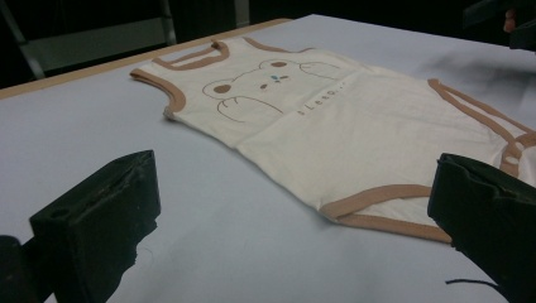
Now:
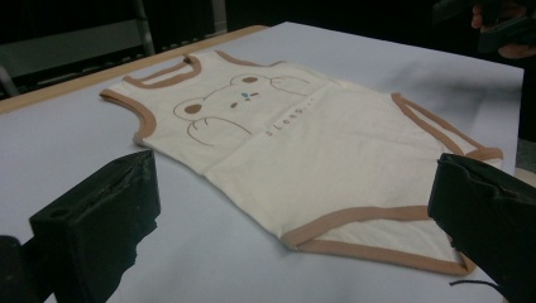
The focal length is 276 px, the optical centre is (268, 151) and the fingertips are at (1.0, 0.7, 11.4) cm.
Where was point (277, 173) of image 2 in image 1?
[312, 149]
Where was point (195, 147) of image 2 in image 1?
[226, 123]
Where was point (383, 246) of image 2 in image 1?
[430, 224]
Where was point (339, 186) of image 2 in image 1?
[378, 163]
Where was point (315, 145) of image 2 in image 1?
[350, 125]
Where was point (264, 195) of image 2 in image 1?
[300, 169]
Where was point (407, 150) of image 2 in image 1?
[450, 132]
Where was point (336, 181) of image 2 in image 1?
[375, 158]
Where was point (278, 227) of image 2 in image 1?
[316, 200]
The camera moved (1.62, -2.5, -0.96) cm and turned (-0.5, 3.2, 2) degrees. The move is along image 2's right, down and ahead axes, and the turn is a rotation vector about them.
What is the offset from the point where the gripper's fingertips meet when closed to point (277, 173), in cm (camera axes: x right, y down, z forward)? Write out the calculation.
In image 1: (312, 149)
Lens distortion: small
Corrected for the turn = (312, 149) rotated by (0.5, -3.2, -2) degrees = (296, 145)
Parallax in y = 145 − 173 = -28 px
Pixels from centre = 145 − 151 = -6 px
Depth = (focal length × move down − pixels from centre × move ahead) / parallax = (276 × (-2.5) − (-6) × (-0.96)) / (-28) = (-690 − 5.76) / (-28) = -695.76 / (-28) = 24.8 cm
Right of the camera = (x − centre x) × depth / focal length = (277 − 268) × 24.8 / 276 = 0.8 cm
Down from the camera = (y − centre y) × depth / focal length = (173 − 151) × 24.8 / 276 = 2.0 cm
Offset = (right, down, depth) − fingertips = (0.8, 2.0, 24.8) − (1.0, 0.7, 11.4) = (-0.2, 1.3, 13.4) cm
Between the fingers? no
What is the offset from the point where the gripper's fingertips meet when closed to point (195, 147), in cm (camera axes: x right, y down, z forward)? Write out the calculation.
In image 1: (226, 123)
Lens distortion: small
Corrected for the turn = (226, 123) rotated by (0.5, -3.2, -2) degrees = (209, 122)
Parallax in y = 122 − 147 = -25 px
Pixels from centre = 122 − 151 = -29 px
Depth = (focal length × move down − pixels from centre × move ahead) / parallax = (276 × (-2.5) − (-29) × (-0.96)) / (-25) = (-690 − 27.84) / (-25) = -717.84 / (-25) = 28.7 cm
Right of the camera = (x − centre x) × depth / focal length = (195 − 268) × 28.7 / 276 = -7.6 cm
Down from the camera = (y − centre y) × depth / focal length = (147 − 151) × 28.7 / 276 = -0.4 cm
Offset = (right, down, depth) − fingertips = (-7.6, -0.4, 28.7) − (1.0, 0.7, 11.4) = (-8.6, -1.1, 17.3) cm
Between the fingers? no
